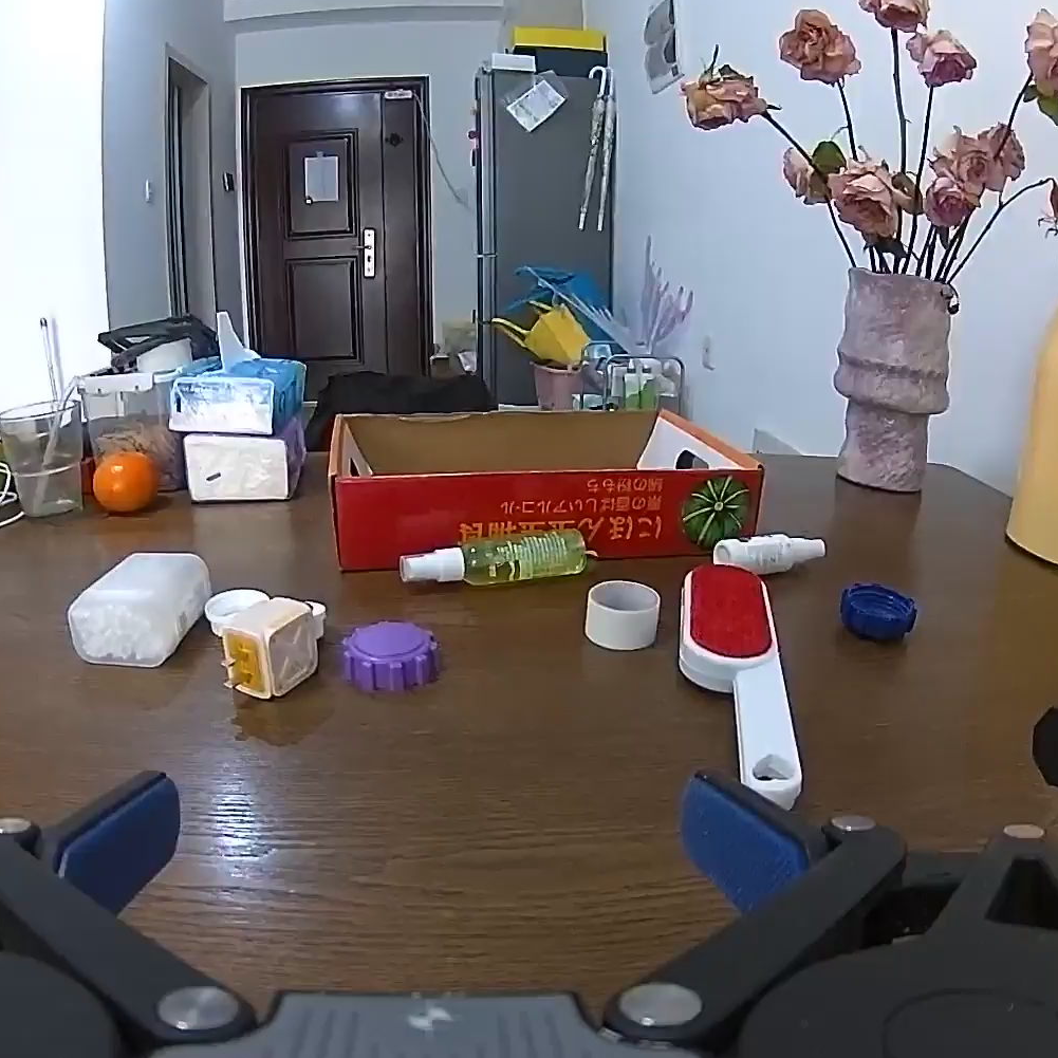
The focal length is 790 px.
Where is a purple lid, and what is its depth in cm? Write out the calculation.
Pixel: (386, 653)
Edges: (344, 658), (438, 654)
Size in pixels = sqrt((438 - 344)^2 + (658 - 654)^2) = 94 px
True size ≈ 5.1 cm
Distance = focal length * true size / size in pixels = 790 * 5.1 / 94 = 42.9 cm
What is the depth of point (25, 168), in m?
2.433
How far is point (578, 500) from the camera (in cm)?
56.4
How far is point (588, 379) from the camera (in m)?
2.440
